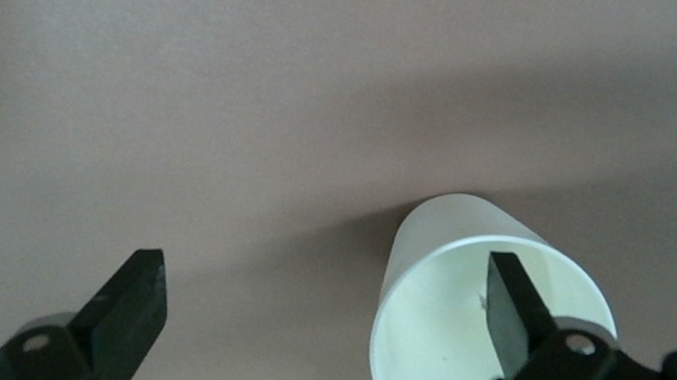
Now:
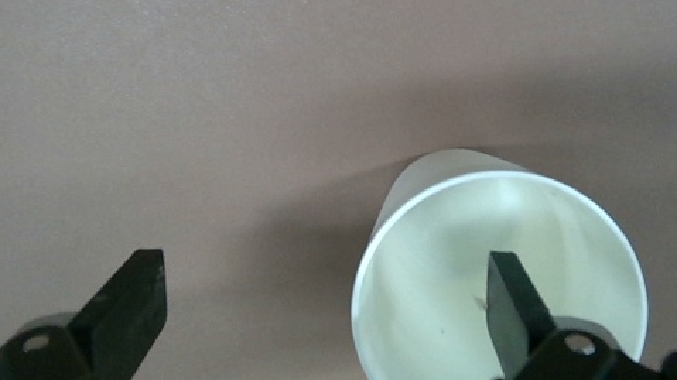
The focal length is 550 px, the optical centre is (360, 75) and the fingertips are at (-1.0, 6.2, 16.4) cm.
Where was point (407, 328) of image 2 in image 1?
[414, 357]
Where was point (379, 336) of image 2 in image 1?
[391, 366]
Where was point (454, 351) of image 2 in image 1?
[455, 375]
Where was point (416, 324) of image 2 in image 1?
[421, 352]
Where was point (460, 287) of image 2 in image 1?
[459, 305]
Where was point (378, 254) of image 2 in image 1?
[390, 291]
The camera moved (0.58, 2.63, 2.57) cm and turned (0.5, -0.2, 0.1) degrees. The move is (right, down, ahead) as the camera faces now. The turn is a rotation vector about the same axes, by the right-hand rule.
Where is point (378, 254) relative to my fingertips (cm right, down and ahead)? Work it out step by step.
Same point in image 1: (390, 291)
Lens distortion: small
With the camera's turn undone = (390, 291) rotated by (-0.5, 0.2, -0.1) degrees = (392, 297)
Disparity in y = 297 - 254 = 43 px
Pixels from centre = 297 - 75 = 222 px
Depth = (focal length * move down - pixels from centre * move ahead) / disparity = (550 * 2.63 - 222 * 2.57) / 43 = (1446.5 - 570.54) / 43 = 875.96 / 43 = 20.4 cm
Right of the camera = (x - centre x) * depth / focal length = (378 - 360) * 20.4 / 550 = 0.7 cm
Down from the camera = (y - centre y) * depth / focal length = (254 - 75) * 20.4 / 550 = 6.6 cm
From the fingertips = (right, down, depth) - fingertips = (0.7, 6.6, 20.4) - (-1.0, 6.2, 16.4) = (1.7, 0.4, 4.0) cm
If I closed now, would that point be between the fingertips? no
